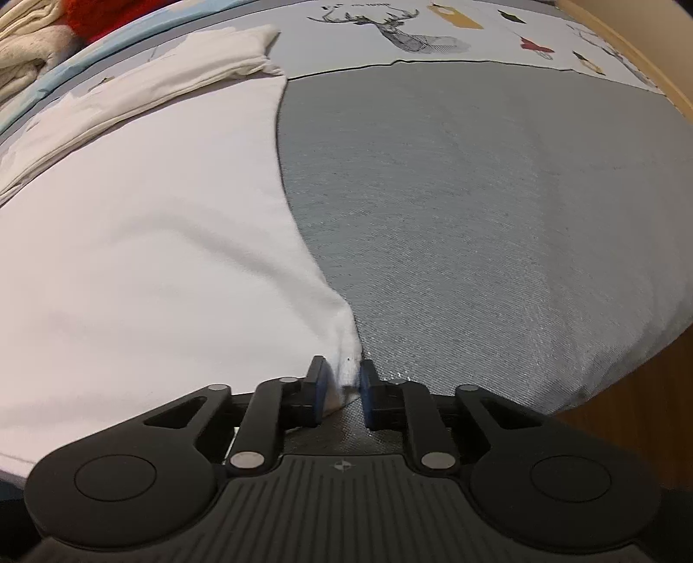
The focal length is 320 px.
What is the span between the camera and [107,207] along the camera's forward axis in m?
0.220

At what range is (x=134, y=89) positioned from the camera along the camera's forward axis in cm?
26.6

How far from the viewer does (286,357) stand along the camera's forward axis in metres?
0.167

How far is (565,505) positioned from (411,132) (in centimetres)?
26.4

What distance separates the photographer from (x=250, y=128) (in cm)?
24.3

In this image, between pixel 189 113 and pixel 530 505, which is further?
pixel 189 113

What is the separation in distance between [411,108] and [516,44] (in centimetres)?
30.9

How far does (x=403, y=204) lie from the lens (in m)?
0.210

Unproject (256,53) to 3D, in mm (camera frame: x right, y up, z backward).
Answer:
(-96, 261, -278)

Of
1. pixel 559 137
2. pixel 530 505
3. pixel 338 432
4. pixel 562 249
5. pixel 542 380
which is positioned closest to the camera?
pixel 530 505

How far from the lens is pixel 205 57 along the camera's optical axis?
300mm

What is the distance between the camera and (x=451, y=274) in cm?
18.8

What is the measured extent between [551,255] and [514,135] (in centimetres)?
12.8

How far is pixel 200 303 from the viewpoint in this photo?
0.596 feet

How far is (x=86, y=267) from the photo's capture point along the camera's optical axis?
197 mm

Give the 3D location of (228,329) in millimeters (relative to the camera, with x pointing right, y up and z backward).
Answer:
(-66, -22, -175)

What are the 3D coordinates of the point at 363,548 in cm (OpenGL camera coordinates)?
(0.3, -3.8, -3.6)

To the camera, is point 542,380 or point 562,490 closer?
point 562,490

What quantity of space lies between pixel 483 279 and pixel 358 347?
0.291 feet

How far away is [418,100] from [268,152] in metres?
0.149

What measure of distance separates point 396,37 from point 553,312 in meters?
0.384

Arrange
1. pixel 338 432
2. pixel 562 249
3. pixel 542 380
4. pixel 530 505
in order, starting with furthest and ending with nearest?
1. pixel 562 249
2. pixel 542 380
3. pixel 338 432
4. pixel 530 505

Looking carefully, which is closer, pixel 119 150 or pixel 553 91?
pixel 119 150
